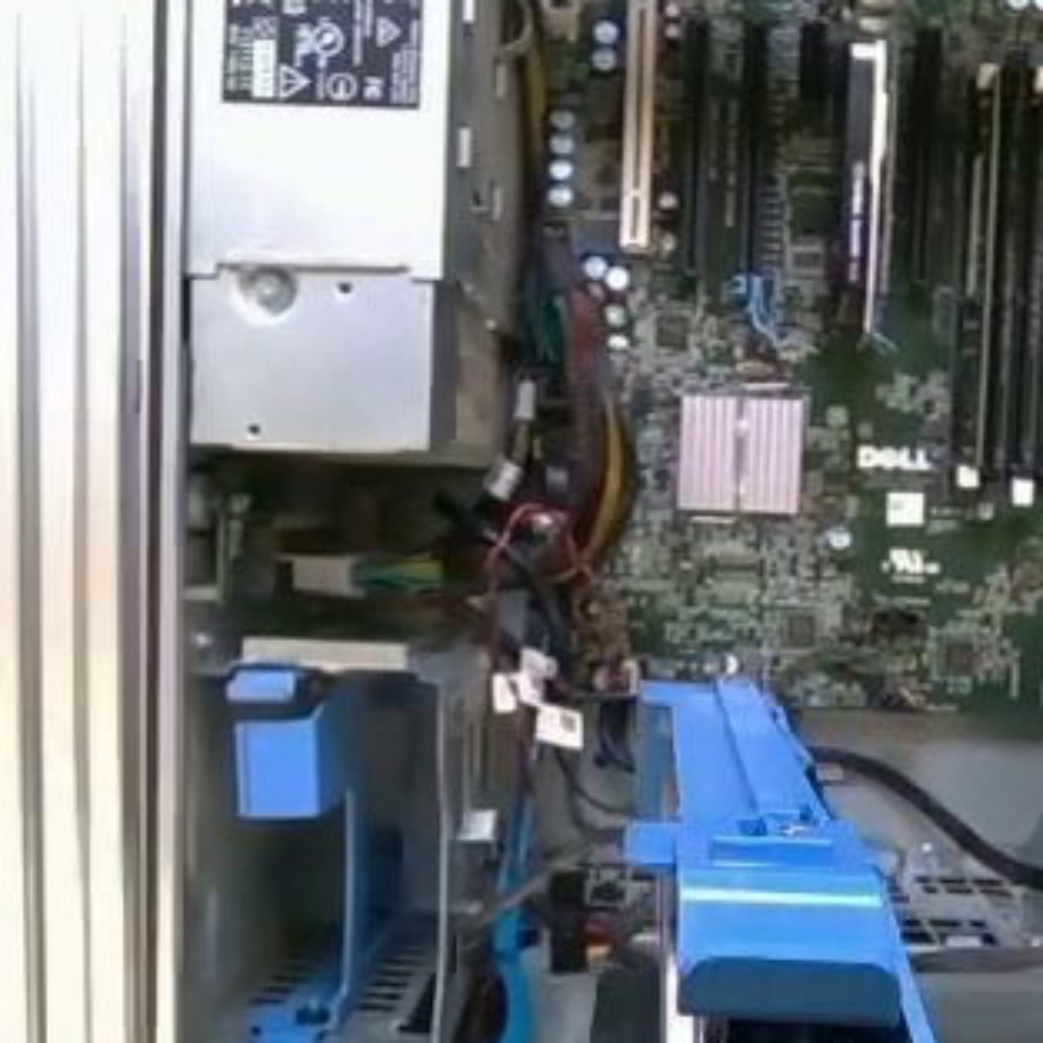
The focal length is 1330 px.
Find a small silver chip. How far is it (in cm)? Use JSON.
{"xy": [744, 441], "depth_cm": 48.2}
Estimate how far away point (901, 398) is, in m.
0.486
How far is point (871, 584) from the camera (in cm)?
49.3
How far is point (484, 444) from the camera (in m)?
0.443
